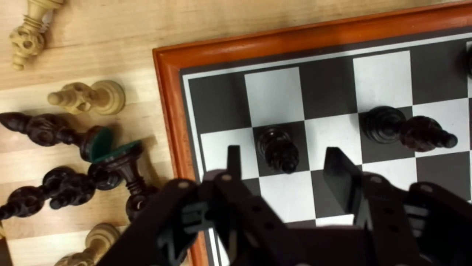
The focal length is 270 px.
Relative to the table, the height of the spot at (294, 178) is 1.7 cm.
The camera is 22.0 cm above the table.
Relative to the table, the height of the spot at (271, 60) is 1.8 cm.
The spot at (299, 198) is 1.7 cm above the table.
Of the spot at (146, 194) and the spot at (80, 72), the spot at (80, 72) is lower.
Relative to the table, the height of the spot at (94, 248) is 2.4 cm.
